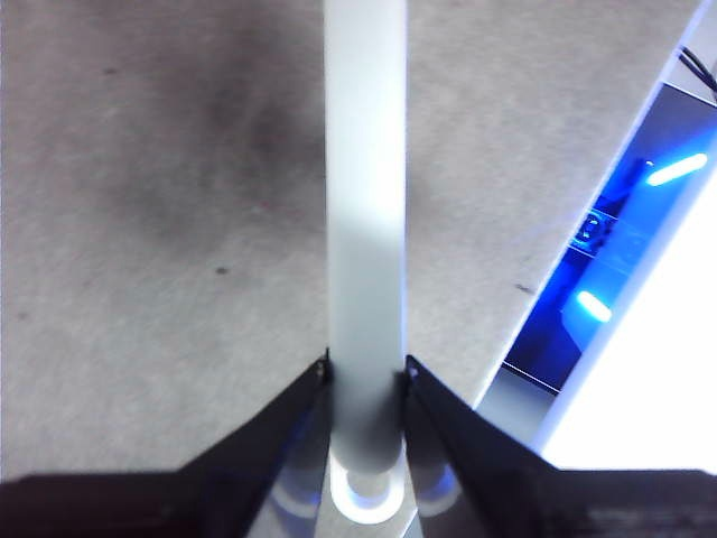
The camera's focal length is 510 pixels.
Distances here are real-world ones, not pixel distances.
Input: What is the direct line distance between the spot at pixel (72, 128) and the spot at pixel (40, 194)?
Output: approx. 4.2 cm
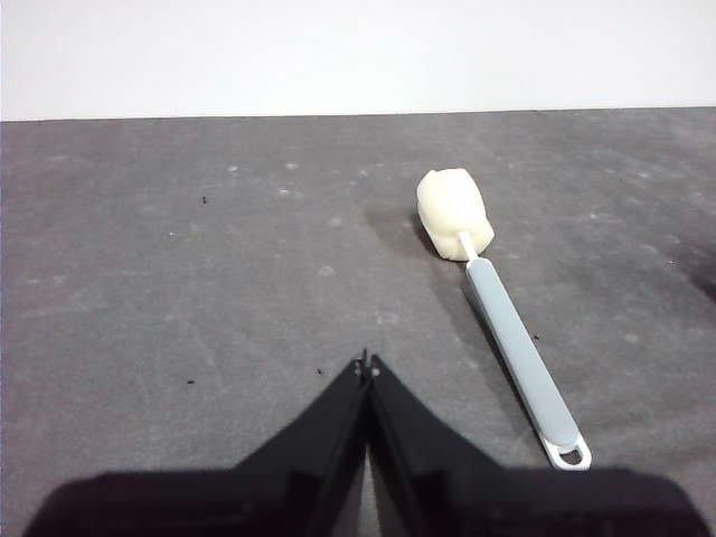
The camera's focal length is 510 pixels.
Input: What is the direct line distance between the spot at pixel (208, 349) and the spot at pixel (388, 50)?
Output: approx. 56.0 cm
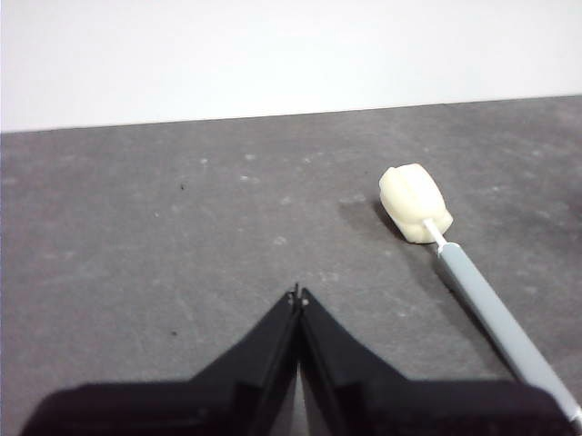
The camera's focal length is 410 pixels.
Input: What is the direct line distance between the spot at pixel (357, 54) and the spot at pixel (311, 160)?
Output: approx. 28.2 cm
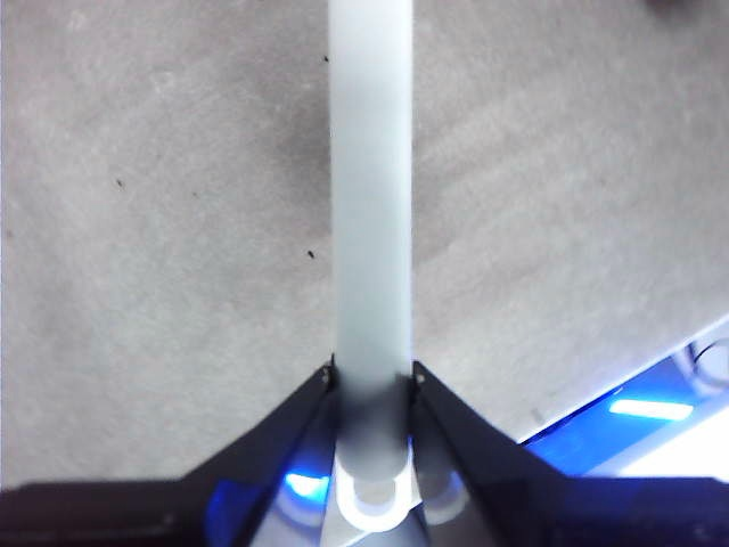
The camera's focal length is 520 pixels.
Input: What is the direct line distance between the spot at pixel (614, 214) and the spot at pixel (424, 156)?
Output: approx. 11.6 cm
